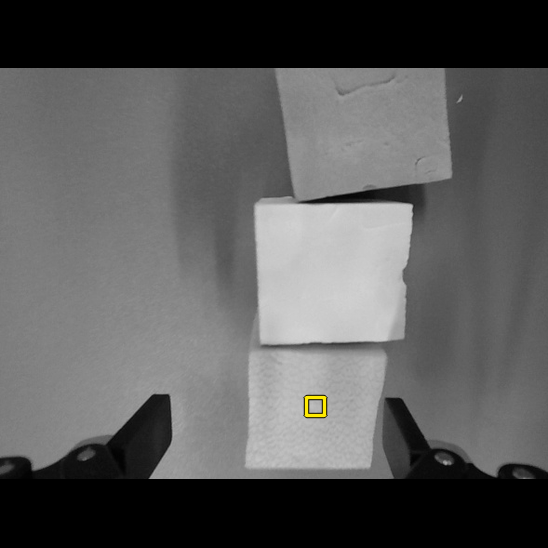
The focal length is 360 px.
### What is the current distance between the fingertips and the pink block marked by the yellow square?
Around 0.7 inches to the pink block marked by the yellow square.

